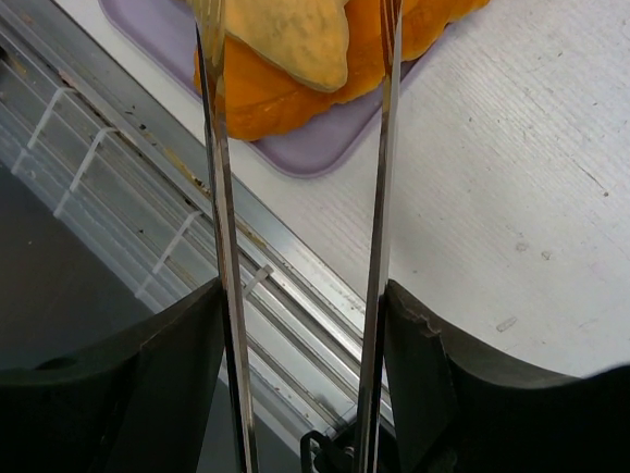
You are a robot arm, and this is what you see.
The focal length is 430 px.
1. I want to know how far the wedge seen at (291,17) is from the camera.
7.6 inches
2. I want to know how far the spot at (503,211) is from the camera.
10.4 inches
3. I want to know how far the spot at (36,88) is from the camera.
13.9 inches
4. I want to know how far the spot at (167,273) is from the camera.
13.7 inches
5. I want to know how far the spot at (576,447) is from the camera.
1.6 inches
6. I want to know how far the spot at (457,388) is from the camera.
2.6 inches
